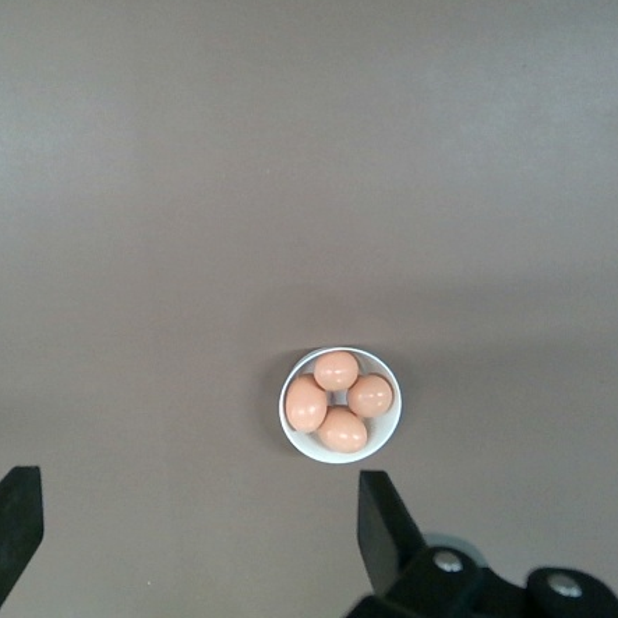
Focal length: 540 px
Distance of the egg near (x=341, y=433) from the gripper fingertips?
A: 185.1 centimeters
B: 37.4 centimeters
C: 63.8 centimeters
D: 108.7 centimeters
B
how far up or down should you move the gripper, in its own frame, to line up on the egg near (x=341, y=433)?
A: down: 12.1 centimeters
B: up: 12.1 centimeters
A
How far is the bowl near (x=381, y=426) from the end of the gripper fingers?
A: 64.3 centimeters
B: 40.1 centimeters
B
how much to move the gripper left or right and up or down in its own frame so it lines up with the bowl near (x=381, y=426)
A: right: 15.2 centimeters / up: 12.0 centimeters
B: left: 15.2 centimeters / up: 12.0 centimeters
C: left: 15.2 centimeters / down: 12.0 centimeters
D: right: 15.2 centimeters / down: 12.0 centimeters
D
